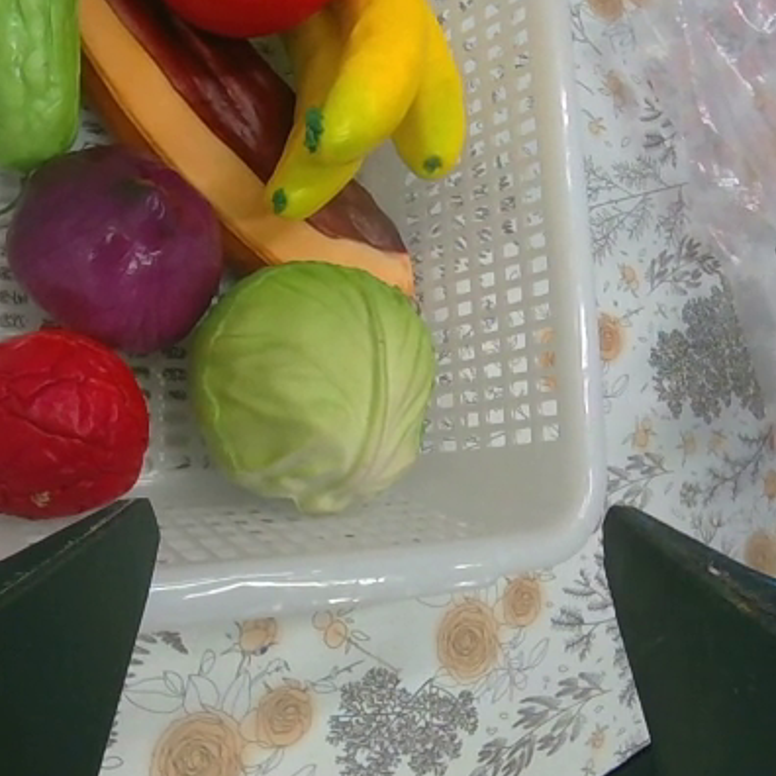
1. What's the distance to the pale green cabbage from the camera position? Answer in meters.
0.27 meters
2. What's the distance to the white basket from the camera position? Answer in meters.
0.32 meters
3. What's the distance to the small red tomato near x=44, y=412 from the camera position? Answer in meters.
0.24 meters
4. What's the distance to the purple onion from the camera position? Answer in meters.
0.26 meters
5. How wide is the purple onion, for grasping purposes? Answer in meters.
0.07 meters
